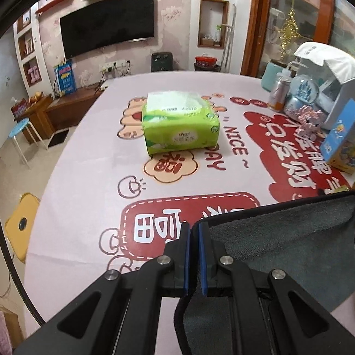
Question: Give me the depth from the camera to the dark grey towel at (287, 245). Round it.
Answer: About 0.13 meters.

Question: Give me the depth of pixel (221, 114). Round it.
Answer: About 0.40 meters.

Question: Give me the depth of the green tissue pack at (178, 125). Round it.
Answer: About 0.27 meters.

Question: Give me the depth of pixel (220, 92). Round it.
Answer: About 0.49 meters.

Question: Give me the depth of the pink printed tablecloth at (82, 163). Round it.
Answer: About 0.31 meters.

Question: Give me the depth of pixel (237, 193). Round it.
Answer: About 0.26 meters.

